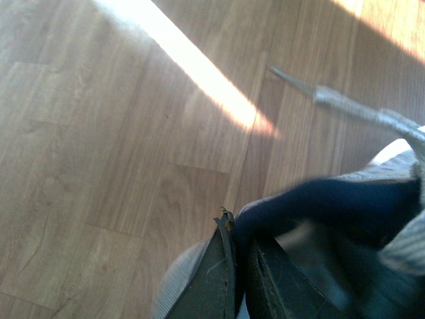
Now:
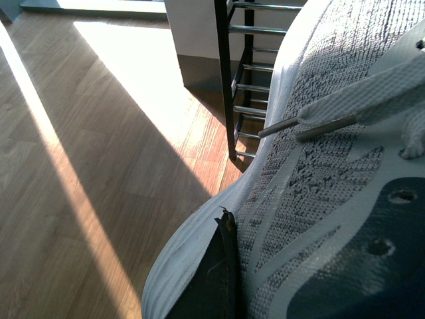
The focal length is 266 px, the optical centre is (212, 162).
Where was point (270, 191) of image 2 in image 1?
moved
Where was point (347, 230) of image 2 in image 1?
moved
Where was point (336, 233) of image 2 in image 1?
moved
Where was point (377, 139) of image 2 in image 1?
moved
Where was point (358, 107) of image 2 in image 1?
moved
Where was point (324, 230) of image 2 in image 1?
moved
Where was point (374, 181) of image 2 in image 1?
moved
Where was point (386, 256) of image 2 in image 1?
on the gripper
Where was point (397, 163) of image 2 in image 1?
moved
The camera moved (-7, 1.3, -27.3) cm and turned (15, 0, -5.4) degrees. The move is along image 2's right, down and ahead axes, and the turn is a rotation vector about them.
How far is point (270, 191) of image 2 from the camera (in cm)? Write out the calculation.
Same point in image 1: it moved, so can't triangulate
Estimated depth ≈ 8.8 cm
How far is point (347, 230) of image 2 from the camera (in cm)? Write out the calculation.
Same point in image 1: it moved, so can't triangulate
Estimated depth ≈ 6.7 cm
